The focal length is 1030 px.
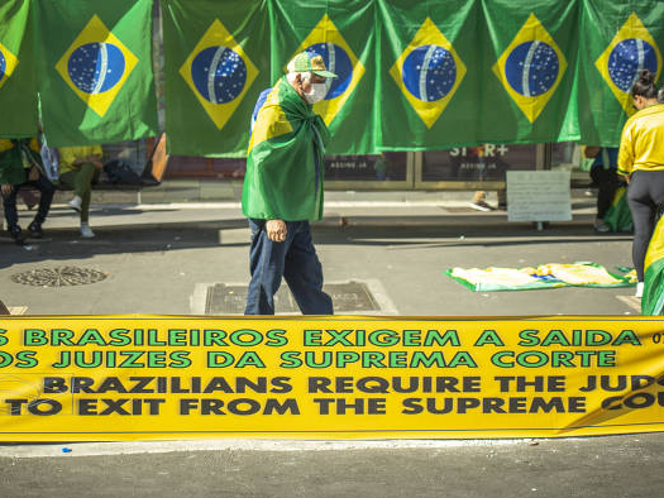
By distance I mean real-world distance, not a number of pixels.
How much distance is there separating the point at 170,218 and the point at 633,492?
912cm

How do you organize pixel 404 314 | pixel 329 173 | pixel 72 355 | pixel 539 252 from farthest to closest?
pixel 329 173
pixel 539 252
pixel 404 314
pixel 72 355

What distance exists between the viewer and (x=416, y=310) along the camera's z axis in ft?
26.7

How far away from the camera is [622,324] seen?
5400mm

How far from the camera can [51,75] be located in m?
10.7

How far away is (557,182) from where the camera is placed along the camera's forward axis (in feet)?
40.2

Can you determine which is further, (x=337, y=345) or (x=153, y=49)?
(x=153, y=49)

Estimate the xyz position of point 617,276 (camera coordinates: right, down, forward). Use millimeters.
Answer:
(2559, 244, 9282)

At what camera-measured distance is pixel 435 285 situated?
29.7 feet

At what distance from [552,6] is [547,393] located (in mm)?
6949

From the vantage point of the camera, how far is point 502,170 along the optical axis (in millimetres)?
13136

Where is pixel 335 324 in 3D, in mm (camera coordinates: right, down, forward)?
(19, 383, 5261)

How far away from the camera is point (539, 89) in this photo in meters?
11.5

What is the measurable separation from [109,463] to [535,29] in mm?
7879

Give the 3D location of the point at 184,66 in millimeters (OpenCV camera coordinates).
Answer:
(-1557, -1923, 10888)

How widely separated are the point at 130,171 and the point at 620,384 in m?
9.04

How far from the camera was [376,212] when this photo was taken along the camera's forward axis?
13.6 metres

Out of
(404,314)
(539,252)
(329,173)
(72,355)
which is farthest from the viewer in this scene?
(329,173)

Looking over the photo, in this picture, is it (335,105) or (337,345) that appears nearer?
(337,345)

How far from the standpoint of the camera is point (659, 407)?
17.9 feet

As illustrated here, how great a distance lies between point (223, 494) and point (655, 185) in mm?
4937

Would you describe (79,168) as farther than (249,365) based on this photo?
Yes

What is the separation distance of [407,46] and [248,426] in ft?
22.1
